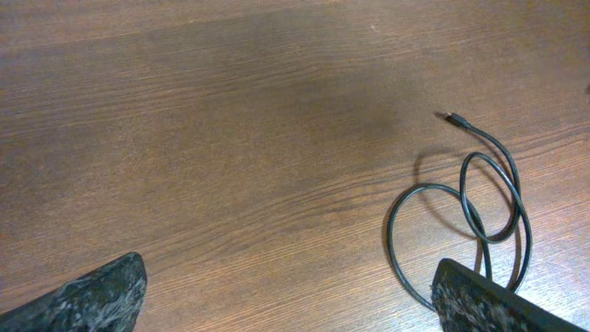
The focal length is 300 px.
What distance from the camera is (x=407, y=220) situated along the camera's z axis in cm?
33.6

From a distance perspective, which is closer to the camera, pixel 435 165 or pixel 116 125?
pixel 116 125

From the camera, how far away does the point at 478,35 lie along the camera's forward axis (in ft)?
1.396

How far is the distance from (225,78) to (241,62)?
0.096ft

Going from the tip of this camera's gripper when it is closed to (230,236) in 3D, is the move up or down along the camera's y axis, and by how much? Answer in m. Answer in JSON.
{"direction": "down", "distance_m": 0.038}

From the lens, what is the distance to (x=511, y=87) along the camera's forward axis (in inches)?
16.09

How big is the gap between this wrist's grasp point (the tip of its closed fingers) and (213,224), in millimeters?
229

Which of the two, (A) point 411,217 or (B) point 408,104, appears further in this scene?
(B) point 408,104

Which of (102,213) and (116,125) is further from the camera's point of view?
(116,125)

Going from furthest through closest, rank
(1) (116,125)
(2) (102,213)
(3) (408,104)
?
(3) (408,104)
(1) (116,125)
(2) (102,213)

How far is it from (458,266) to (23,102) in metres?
0.416

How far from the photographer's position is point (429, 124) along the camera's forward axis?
374mm

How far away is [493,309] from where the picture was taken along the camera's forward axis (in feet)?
0.230

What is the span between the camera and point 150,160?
1.035ft

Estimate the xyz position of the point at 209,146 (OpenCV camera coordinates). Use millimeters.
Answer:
(-94, -22, 328)

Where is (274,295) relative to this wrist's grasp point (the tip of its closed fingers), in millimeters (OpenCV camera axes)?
(-20, 94, 201)

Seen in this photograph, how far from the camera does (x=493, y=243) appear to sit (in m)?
0.337

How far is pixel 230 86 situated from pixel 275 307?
0.246 m

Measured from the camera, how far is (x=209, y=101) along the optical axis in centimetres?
34.2

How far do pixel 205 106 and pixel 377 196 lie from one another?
22.1 centimetres

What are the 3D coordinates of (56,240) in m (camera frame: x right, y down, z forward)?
(-0.228, 0.070, 0.283)

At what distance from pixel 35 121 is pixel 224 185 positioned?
0.208 meters

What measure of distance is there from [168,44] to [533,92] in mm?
487

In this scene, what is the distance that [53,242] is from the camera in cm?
28.2

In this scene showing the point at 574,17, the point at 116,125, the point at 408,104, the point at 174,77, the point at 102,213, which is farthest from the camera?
the point at 574,17

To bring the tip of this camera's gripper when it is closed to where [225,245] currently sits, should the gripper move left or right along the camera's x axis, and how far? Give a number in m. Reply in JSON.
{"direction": "left", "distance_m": 0.070}

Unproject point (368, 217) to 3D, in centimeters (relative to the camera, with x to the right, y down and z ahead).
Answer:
(8.0, 5.6, 33.1)
